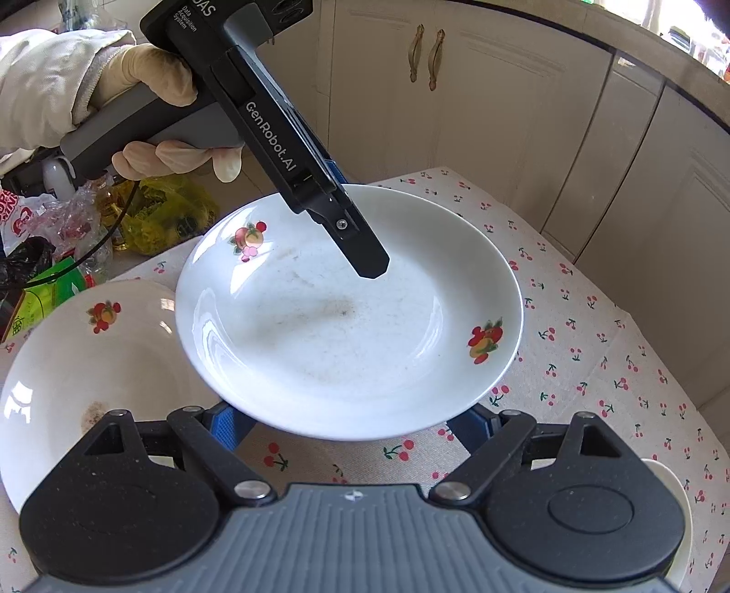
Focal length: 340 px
is the camera less than 40 cm away from the surface at 187,154
yes
What distance is the surface at 286,72 from the camera at?
102 cm
camera to the surface at 115,505 distance pls
4 cm
Report the depth value at the surface at 399,106.
69 cm
Which is further off, the surface at 143,251 or the surface at 397,244?
the surface at 143,251
Along the viewing direction, how far away is the surface at 133,123?
14 cm
What distance is there between the surface at 143,251 and the surface at 187,154?
103 cm
Now find how far the surface at 399,106 is from the surface at 115,505.
85 cm
